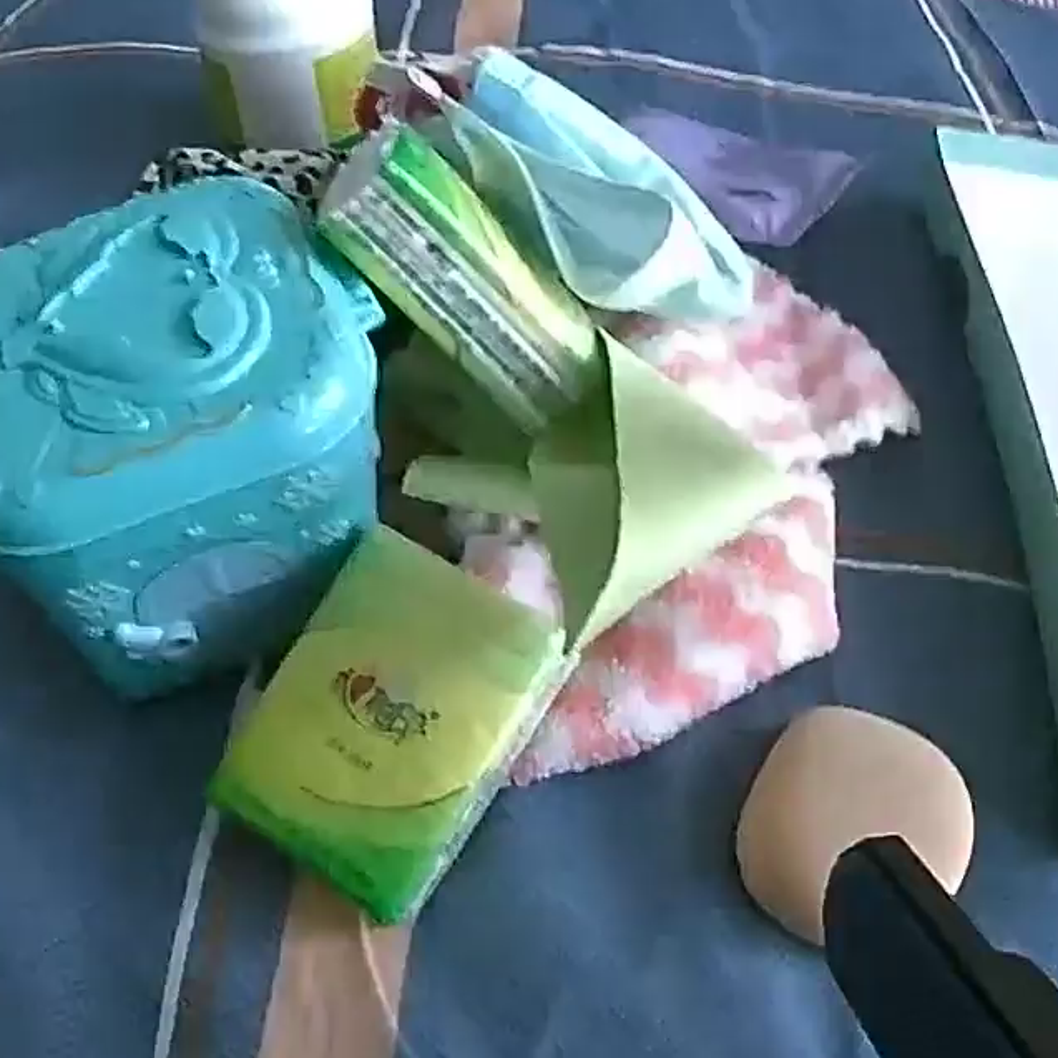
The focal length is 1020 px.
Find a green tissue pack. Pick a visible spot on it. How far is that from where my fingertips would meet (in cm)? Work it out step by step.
Where the fingertips would meet: pixel (384, 819), depth ≈ 13.1 cm
Green tissue pack: pixel (387, 726), depth ≈ 18.3 cm
Forward = object depth - fingertip depth = 18.3 - 13.1 = 5.2 cm
Right of the fingertips ≈ 0.1 cm
Down from the fingertips ≈ -0.3 cm
Total distance = √(forward² + right² + down²) = √(5.2² + 0.1² + (-0.3)²) = 5.2 cm
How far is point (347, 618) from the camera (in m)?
0.193
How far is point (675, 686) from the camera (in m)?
0.195
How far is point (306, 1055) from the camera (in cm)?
17.5
